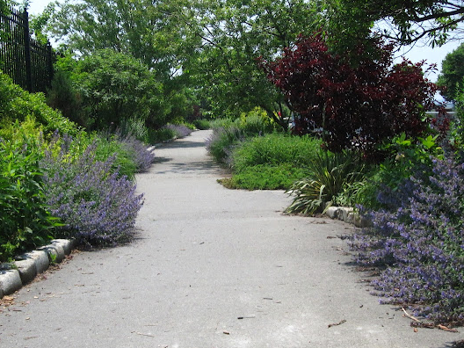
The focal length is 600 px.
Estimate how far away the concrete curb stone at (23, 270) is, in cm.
587.9
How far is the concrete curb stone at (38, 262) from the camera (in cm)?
628.1
